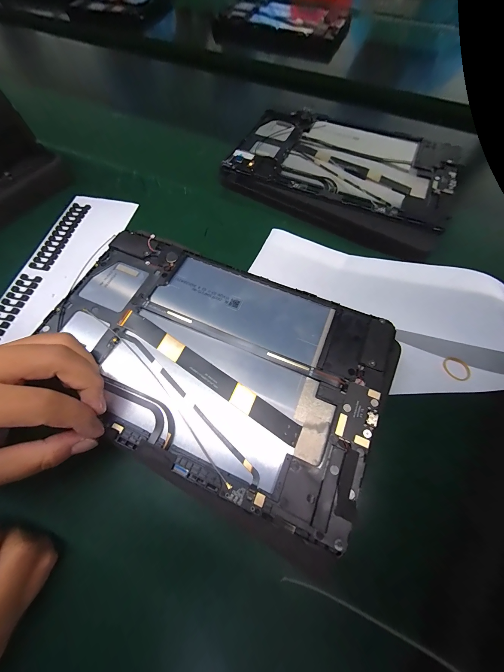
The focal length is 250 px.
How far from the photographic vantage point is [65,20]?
518mm

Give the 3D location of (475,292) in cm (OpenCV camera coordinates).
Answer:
(17.3, -3.4, 19.3)

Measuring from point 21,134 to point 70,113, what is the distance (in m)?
0.34

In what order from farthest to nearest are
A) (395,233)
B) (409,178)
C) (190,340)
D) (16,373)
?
(409,178) > (395,233) > (190,340) > (16,373)

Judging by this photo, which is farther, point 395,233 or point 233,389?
point 395,233

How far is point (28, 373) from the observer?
0.410 ft

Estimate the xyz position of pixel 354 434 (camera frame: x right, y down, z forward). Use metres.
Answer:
(0.062, 0.060, 0.151)

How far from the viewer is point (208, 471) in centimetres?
14.5

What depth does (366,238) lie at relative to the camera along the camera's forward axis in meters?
0.25

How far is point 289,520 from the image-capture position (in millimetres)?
133

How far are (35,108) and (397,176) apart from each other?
2.158 ft

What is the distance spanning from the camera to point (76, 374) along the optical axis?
136 millimetres

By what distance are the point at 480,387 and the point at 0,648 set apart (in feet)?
1.06

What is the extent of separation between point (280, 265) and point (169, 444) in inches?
7.02

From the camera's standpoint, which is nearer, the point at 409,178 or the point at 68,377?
the point at 68,377

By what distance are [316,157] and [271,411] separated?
11.55 inches

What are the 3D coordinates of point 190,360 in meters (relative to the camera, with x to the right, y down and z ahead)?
(-0.044, 0.017, 0.176)

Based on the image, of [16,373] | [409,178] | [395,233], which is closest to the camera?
[16,373]

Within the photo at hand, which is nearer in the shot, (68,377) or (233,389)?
(68,377)

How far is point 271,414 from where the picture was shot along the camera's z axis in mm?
160

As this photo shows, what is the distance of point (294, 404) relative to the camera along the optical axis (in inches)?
6.40

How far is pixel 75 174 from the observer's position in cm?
28.8

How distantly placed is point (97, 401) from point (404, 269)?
0.26 meters
